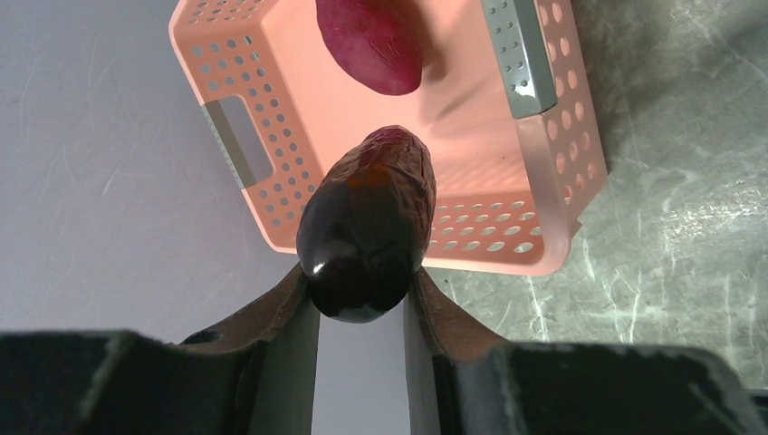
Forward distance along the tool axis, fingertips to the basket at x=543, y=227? About 1.3 centimetres.
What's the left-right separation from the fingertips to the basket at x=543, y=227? 6.8 centimetres right.
